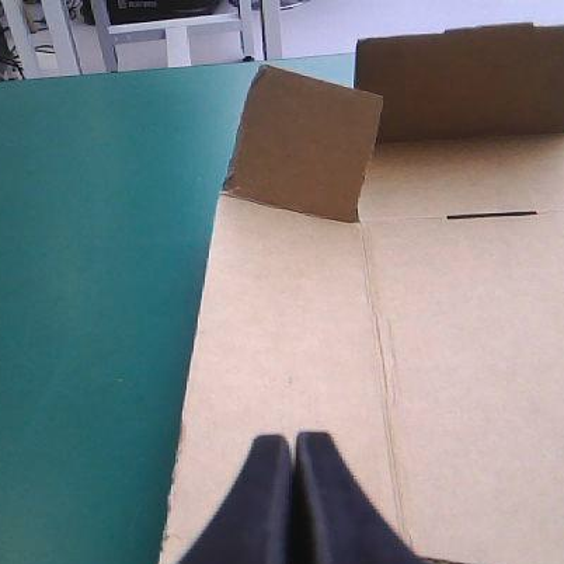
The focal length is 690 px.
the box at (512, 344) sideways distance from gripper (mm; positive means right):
+123
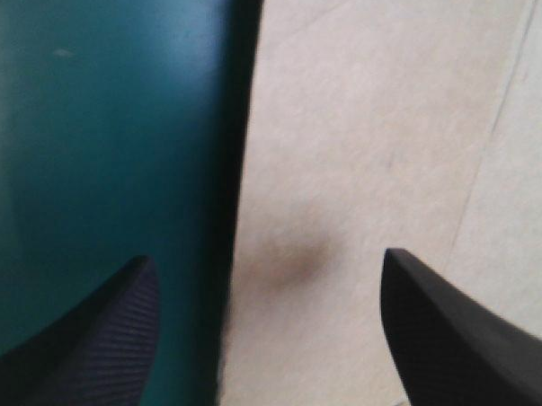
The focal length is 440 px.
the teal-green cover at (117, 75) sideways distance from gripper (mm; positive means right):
-43
